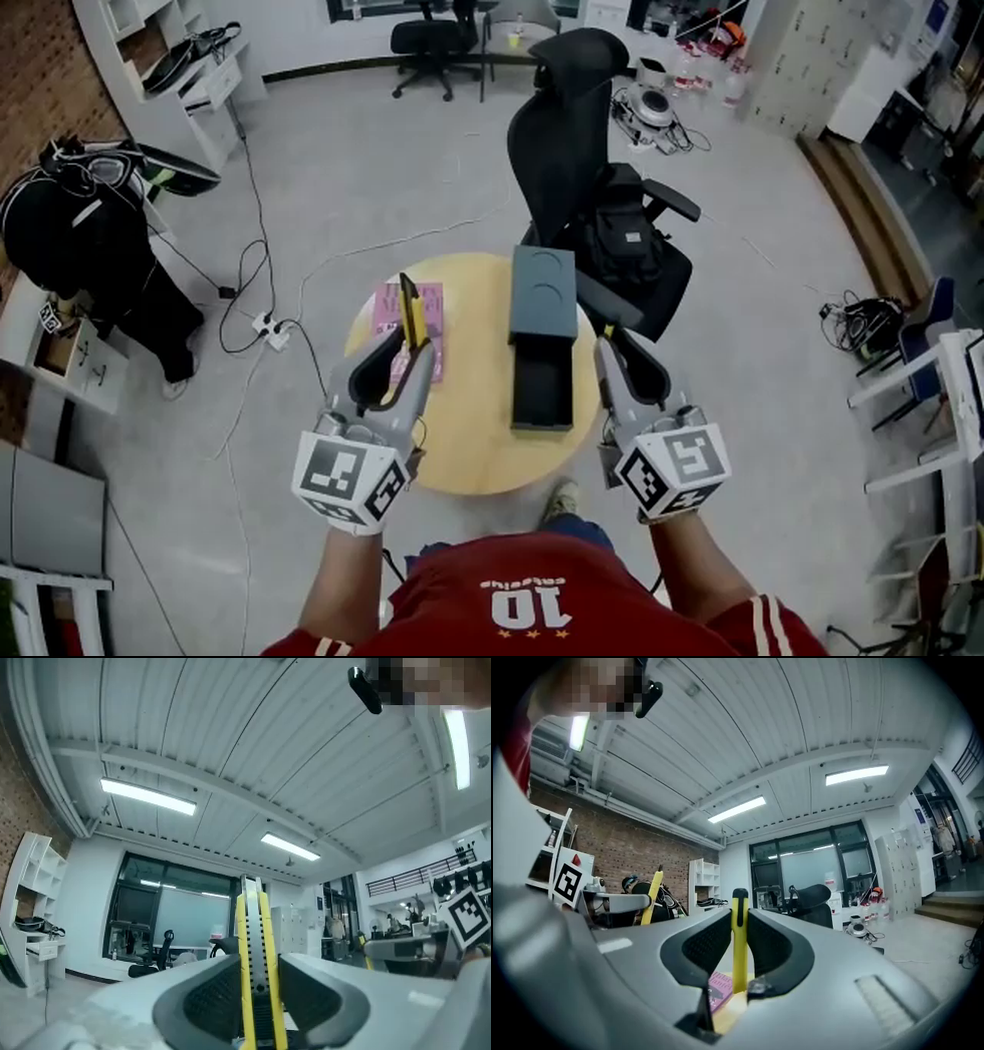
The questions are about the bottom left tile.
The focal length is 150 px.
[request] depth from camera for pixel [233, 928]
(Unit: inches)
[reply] 127.1
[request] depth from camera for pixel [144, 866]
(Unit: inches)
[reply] 117.8
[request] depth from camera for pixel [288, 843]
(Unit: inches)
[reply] 86.9
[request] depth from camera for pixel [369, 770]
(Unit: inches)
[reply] 53.5
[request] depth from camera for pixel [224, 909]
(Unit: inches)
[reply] 132.5
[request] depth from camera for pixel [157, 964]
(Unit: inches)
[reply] 72.0
